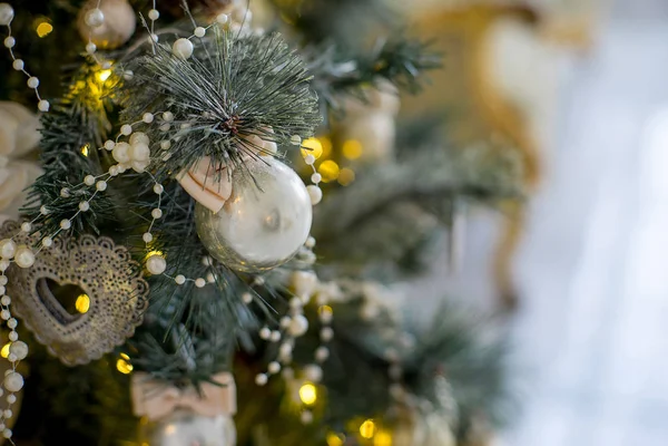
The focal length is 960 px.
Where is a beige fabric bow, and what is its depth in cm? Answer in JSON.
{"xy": [187, 397], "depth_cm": 70.0}
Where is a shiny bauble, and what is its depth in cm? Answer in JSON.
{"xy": [258, 217], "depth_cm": 59.6}
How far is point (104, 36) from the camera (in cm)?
66.1
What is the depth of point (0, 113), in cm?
66.9
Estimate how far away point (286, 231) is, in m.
0.60
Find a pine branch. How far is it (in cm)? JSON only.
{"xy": [222, 98], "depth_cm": 59.2}
